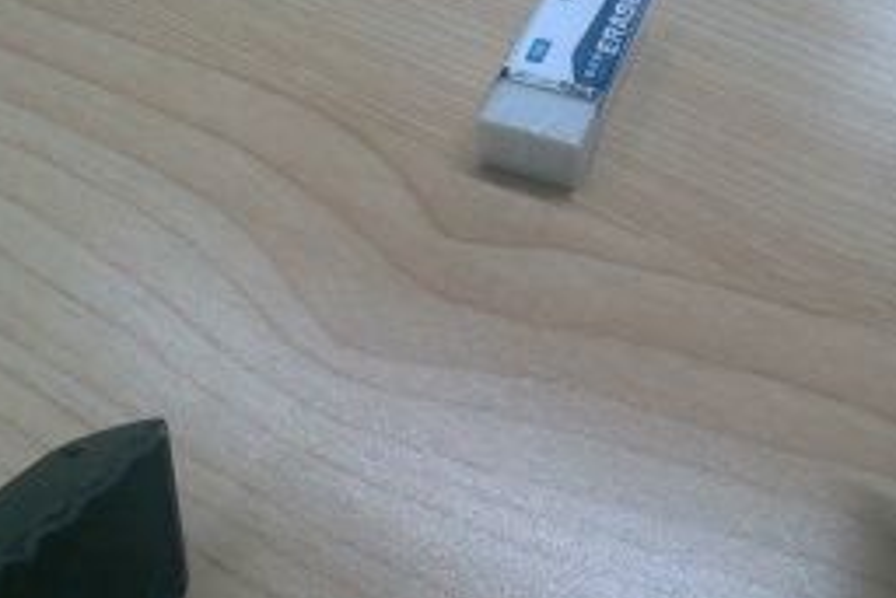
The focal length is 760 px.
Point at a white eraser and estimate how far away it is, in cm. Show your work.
Location: (544, 110)
Edges: (516, 53), (613, 93)
Apparent span = √((613 - 516)² + (93 - 53)²) = 105 px
Real span ≈ 1.7 cm
Depth = focal length · real span / apparent span = 760 · 1.7 / 105 = 12.3 cm
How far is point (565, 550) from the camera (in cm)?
9.9
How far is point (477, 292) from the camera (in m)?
0.116
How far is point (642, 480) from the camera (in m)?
0.103
